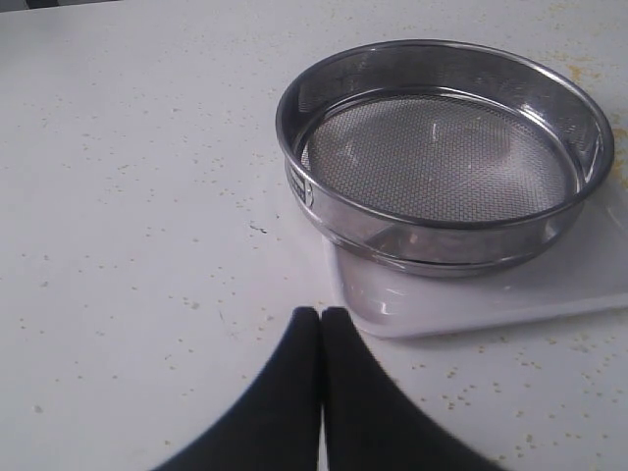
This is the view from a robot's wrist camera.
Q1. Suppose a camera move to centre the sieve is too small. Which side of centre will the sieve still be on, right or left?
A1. right

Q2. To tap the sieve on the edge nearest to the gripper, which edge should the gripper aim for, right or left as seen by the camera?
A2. left

